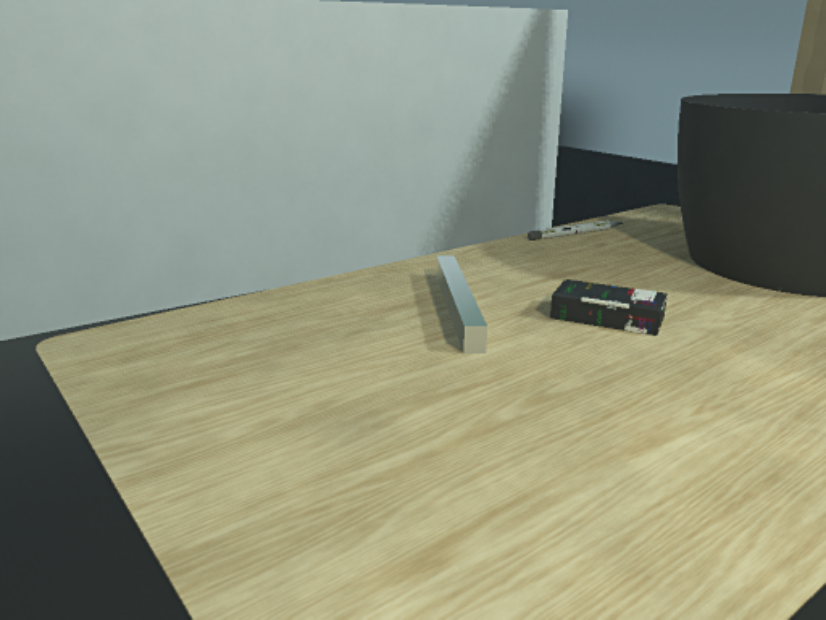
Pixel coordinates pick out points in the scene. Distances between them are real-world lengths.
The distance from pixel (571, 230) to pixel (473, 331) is 0.288 metres.
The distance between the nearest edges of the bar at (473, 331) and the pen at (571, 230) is 0.128 metres.
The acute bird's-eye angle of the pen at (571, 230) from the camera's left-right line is 27 deg.
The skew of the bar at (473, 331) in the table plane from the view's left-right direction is 85 deg.
